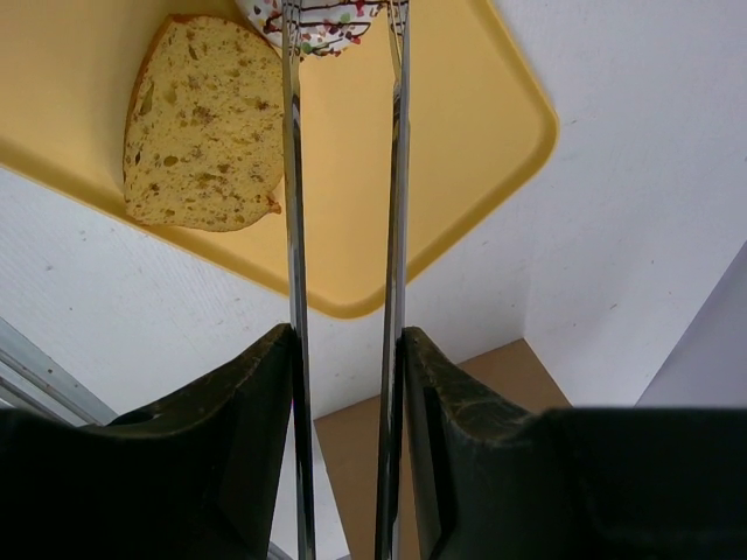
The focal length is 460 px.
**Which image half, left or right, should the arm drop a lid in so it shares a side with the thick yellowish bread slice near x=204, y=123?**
Left.

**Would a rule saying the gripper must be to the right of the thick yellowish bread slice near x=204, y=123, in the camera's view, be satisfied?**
Yes.

